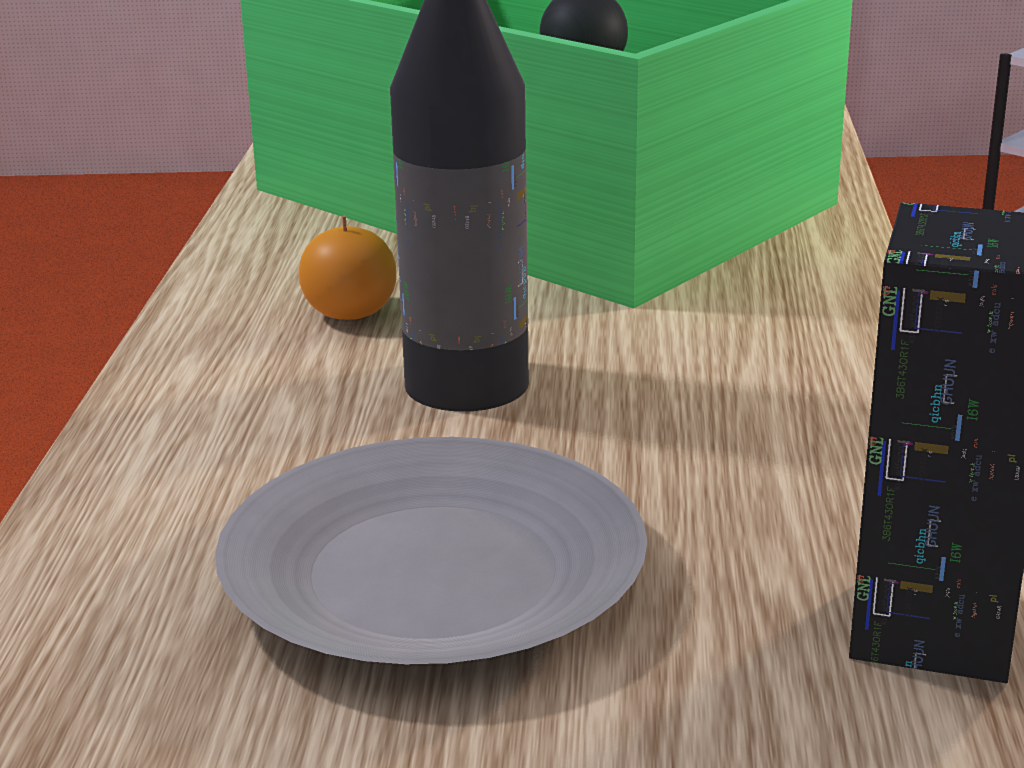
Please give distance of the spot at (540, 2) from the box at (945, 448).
Approximately 0.806 meters.
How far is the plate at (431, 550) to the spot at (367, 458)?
0.081 meters or so.
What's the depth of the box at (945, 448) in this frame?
Somewhere near 0.700 meters.
